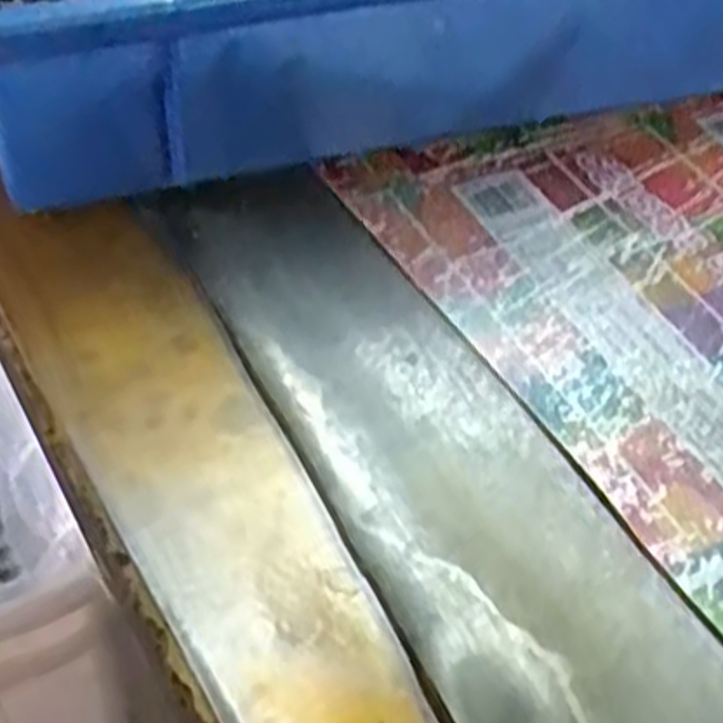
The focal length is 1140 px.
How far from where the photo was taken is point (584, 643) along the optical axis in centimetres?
27.0

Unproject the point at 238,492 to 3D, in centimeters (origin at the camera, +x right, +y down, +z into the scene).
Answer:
(-3.1, 3.4, 29.8)

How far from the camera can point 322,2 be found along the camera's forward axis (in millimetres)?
344

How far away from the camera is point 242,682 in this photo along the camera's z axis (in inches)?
10.16

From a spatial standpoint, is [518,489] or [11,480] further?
[11,480]

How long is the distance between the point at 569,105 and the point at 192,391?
0.197m

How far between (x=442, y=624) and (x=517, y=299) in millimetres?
126

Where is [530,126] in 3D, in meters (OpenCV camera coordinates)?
(0.064, -0.090, 0.428)

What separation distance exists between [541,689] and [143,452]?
0.121m

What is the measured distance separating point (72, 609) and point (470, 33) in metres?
0.246

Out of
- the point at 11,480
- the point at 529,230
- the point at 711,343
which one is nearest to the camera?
the point at 711,343

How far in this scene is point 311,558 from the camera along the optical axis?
0.283 meters

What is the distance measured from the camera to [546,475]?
0.308 m

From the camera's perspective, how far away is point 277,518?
0.294 meters

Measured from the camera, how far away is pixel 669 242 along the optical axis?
38.4 cm

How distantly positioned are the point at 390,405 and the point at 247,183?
0.115 metres

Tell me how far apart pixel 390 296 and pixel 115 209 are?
98mm

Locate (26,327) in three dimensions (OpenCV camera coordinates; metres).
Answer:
(-0.101, -0.010, 0.356)

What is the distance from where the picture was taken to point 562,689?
25.9 cm

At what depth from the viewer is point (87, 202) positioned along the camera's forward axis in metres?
0.381

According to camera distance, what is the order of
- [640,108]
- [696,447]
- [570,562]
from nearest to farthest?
[570,562] → [696,447] → [640,108]

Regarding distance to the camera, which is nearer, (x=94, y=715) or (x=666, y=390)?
(x=666, y=390)

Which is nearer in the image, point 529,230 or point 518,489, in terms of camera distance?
point 518,489
